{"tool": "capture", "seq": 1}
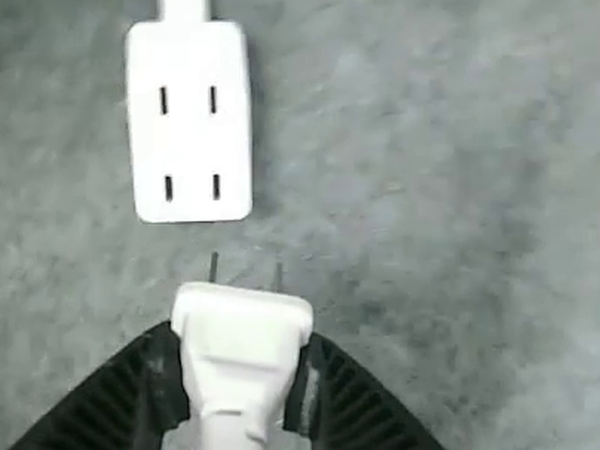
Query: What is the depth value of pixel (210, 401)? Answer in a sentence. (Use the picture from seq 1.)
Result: The range from the camera to pixel (210, 401) is 11.5 cm.
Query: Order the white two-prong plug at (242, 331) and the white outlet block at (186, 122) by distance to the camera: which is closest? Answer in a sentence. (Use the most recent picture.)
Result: Between the white outlet block at (186, 122) and the white two-prong plug at (242, 331), the nearer to the camera turns out to be the white two-prong plug.
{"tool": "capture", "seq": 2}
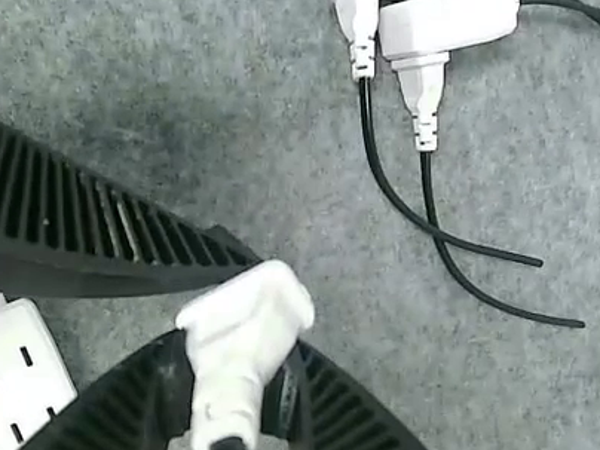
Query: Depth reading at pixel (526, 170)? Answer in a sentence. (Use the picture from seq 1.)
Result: The distance between the camera and pixel (526, 170) comes out to 21.9 cm.
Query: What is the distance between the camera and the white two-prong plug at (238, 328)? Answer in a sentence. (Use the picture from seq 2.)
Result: The white two-prong plug at (238, 328) lies at roughly 12.0 cm from the camera.
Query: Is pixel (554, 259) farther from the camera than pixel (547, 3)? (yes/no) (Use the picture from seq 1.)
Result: Yes.
